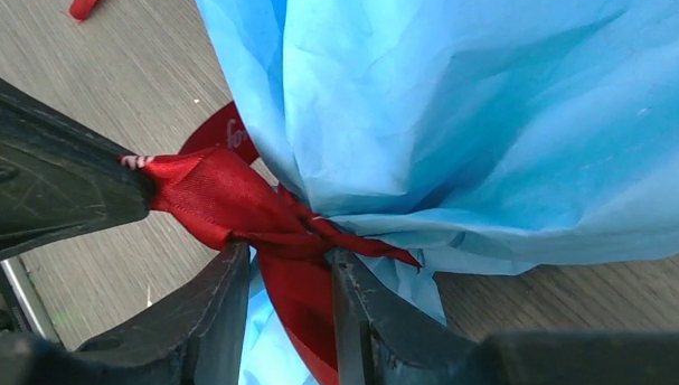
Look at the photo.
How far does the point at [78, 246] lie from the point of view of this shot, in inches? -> 12.5
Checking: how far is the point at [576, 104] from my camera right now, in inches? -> 4.1
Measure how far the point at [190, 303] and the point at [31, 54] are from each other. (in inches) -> 13.6
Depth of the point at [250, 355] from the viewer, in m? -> 0.163
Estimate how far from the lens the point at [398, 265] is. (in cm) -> 15.3
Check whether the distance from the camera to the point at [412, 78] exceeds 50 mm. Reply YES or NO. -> YES
